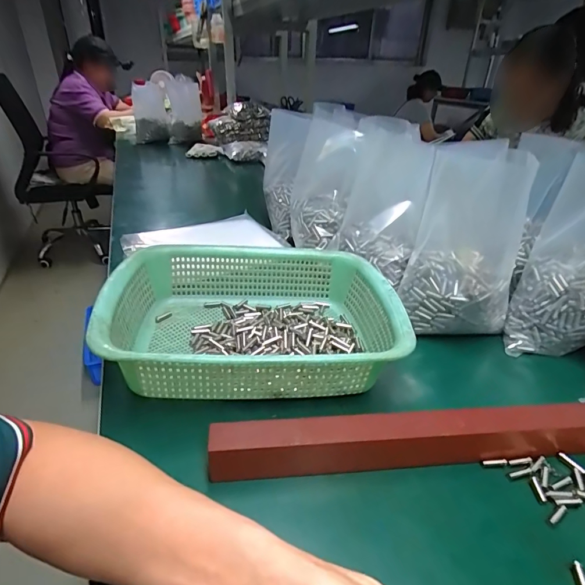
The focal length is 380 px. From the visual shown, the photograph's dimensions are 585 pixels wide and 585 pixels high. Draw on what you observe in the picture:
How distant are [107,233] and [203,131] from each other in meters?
1.095

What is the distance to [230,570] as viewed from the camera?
189mm

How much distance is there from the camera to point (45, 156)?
182.2 cm

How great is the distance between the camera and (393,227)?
1.865 ft

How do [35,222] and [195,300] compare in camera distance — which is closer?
[195,300]

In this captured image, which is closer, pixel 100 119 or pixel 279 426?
pixel 279 426

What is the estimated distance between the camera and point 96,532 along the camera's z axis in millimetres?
220

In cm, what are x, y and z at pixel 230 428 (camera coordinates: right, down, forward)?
(-4.8, 10.6, 29.8)

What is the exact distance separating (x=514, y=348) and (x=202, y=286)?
1.300 ft

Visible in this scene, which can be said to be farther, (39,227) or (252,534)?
(39,227)

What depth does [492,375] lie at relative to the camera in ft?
1.589

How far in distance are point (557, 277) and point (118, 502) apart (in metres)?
0.479

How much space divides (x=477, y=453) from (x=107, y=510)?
0.286 meters

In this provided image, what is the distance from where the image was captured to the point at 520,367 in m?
0.477

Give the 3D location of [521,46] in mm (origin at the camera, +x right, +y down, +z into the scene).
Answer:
(596, -640, 1001)

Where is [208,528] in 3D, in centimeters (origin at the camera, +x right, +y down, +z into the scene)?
(-4.5, 12.6, 20.5)

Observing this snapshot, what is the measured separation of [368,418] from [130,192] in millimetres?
895

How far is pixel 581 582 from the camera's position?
24.9 centimetres

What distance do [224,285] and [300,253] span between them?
10.8cm

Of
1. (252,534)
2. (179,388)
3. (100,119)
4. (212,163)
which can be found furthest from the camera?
(100,119)

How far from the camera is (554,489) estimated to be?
0.305 m

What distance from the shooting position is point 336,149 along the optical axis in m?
0.631

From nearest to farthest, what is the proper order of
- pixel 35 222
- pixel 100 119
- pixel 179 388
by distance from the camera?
1. pixel 179 388
2. pixel 100 119
3. pixel 35 222
